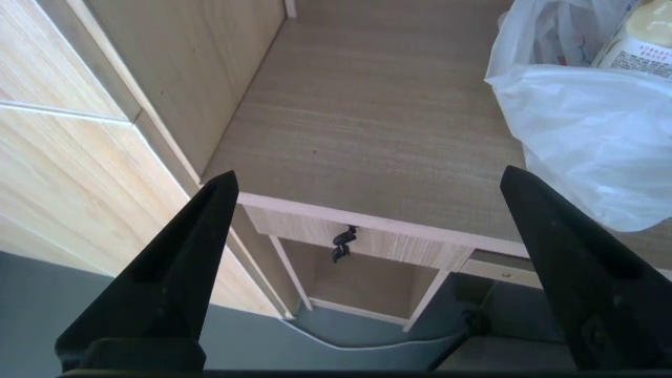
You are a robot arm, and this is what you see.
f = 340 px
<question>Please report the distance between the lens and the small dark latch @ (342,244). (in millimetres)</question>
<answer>about 412 millimetres</answer>
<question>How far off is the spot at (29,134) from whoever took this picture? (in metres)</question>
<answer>about 0.334 metres</answer>
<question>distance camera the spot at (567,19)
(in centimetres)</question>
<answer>about 43.0 centimetres</answer>
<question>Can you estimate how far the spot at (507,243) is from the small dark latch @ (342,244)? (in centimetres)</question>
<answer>about 18.0 centimetres</answer>
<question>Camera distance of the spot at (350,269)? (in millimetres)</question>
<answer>about 925 millimetres</answer>
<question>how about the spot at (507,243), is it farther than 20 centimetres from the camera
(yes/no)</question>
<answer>yes</answer>
